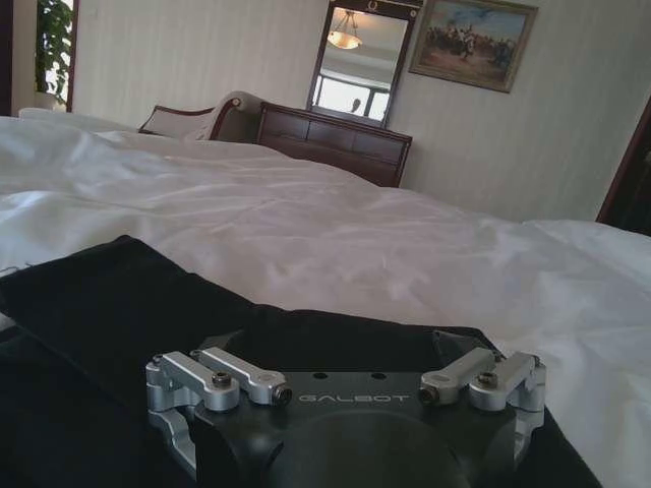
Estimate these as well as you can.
Please compare pixel (302, 73) and pixel (168, 177) and say which is nearer to the camera.
=> pixel (168, 177)
Pixel (25, 48) and pixel (153, 46): which of them is farther from the lens?
=> pixel (25, 48)
Distance of pixel (302, 73) relative to pixel (153, 46)?
=> roughly 1.40 metres
I need to know if pixel (414, 186) is closer than 2.3 metres to the camera. (yes/no)
=> no
So how far away from us is pixel (329, 82) in this picture?
=> roughly 3.27 metres
Can you tell how far pixel (141, 93) is from the camera?
=> roughly 3.64 metres
